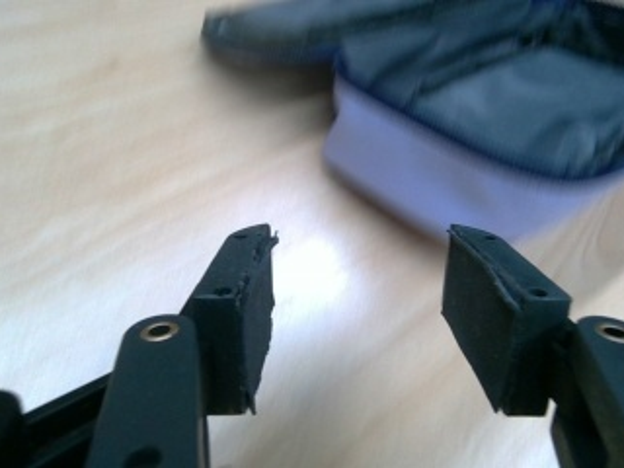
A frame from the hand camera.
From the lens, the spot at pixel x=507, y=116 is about 221mm away.
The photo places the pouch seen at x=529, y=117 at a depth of 220mm.
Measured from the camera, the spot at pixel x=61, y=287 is 141mm away.
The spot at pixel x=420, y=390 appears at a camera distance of 135mm.
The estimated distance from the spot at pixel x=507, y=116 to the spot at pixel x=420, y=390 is 157mm.
